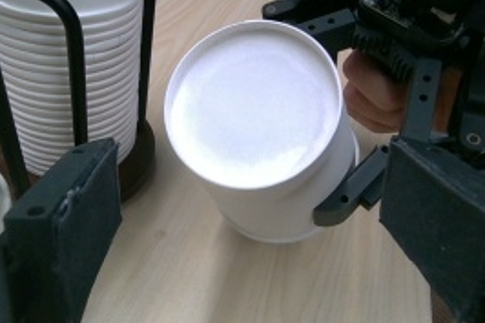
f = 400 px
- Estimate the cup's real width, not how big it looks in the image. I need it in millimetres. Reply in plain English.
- Somewhere near 51 millimeters.
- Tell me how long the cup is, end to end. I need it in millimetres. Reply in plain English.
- Estimated 74 millimeters.
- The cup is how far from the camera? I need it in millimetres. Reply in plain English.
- It's about 120 millimeters away.
